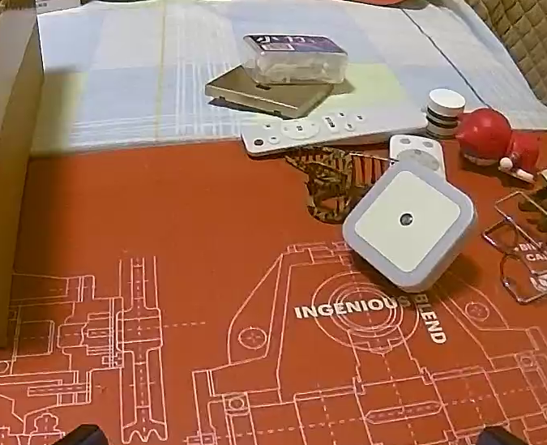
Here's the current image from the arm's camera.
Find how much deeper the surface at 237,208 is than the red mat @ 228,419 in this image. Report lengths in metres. ~0.126 m
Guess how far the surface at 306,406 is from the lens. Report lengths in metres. ~0.283 m
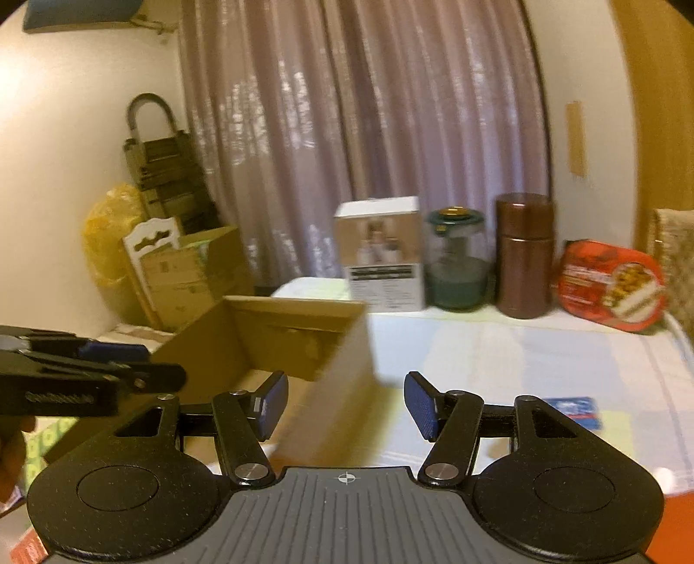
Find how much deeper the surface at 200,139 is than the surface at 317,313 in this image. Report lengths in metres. ~1.296 m
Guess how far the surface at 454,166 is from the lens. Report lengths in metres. ~1.223 m
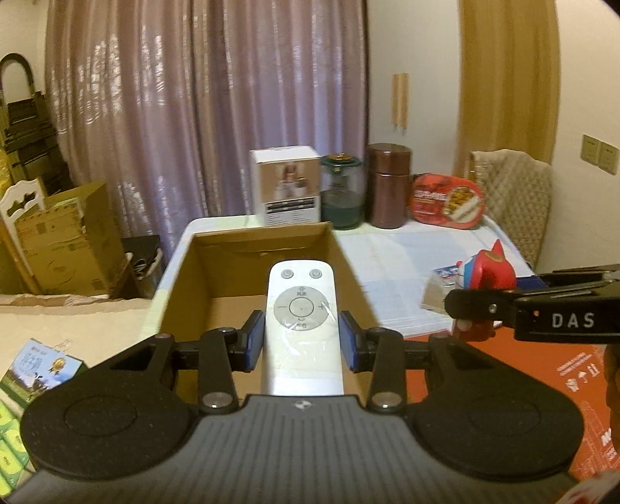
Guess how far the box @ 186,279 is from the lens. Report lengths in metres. ~0.366 m
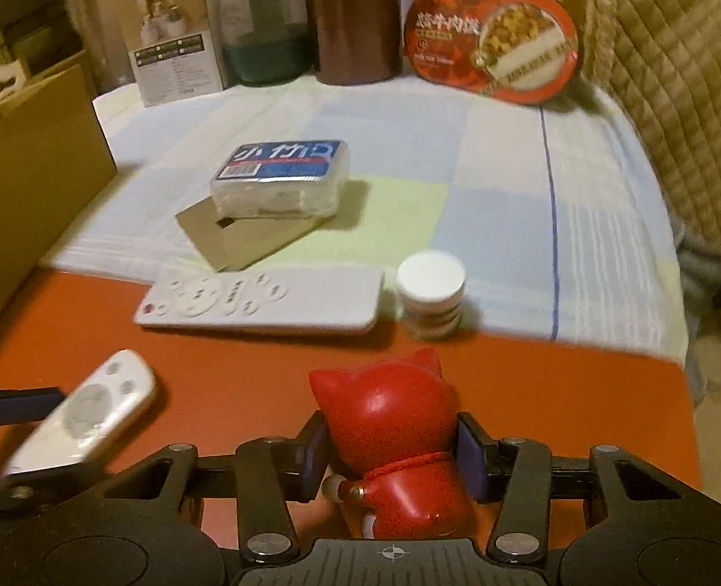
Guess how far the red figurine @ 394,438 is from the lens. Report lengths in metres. ~0.110 m
